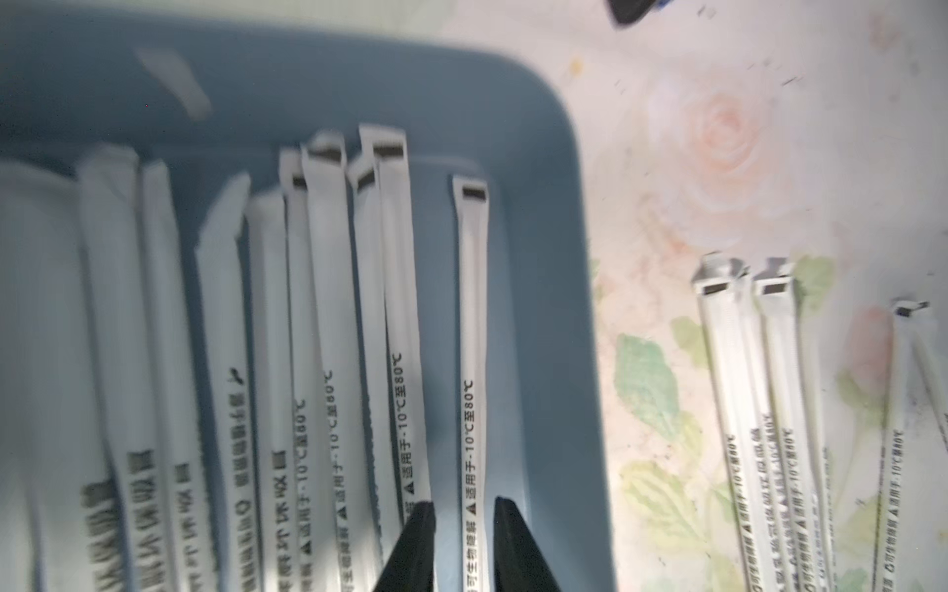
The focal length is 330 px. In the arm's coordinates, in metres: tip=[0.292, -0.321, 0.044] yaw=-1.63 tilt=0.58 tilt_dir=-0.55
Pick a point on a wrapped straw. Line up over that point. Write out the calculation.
Wrapped straw: at (471, 333)
Spot straight below the gripper: (439, 464)
Error right in the image: about 0.012 m
Error up in the image: about 0.045 m
Image right, in the arm's axes = (cos(yaw), sin(yaw)) = (cos(-1.63), sin(-1.63)) = (-0.059, -0.998)
Image up, in the arm's axes = (-sin(yaw), cos(yaw)) = (0.998, -0.059)
Move = error right * image right + error up * image up = 0.012 * (-0.059, -0.998) + 0.045 * (0.998, -0.059) = (0.044, -0.015) m
Target = tip + move = (0.292, -0.321) + (0.044, -0.015) = (0.336, -0.336) m
Distance to move = sqrt(0.044^2 + (-0.015)^2) = 0.046 m
Lined up before moving (within 0.02 m)? 0.046 >= 0.02, so no
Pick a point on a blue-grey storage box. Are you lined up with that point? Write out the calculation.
Blue-grey storage box: at (359, 82)
Spot straight below the gripper: (439, 464)
Error right in the image: about -0.029 m
Error up in the image: about 0.112 m
Image right, in the arm's axes = (cos(yaw), sin(yaw)) = (cos(-1.63), sin(-1.63)) = (-0.059, -0.998)
Image up, in the arm's axes = (-sin(yaw), cos(yaw)) = (0.998, -0.059)
Move = error right * image right + error up * image up = -0.029 * (-0.059, -0.998) + 0.112 * (0.998, -0.059) = (0.113, 0.022) m
Target = tip + move = (0.292, -0.321) + (0.113, 0.022) = (0.405, -0.299) m
Distance to move = sqrt(0.113^2 + 0.022^2) = 0.115 m
Lined up (within 0.02 m)? 0.115 >= 0.02, so no
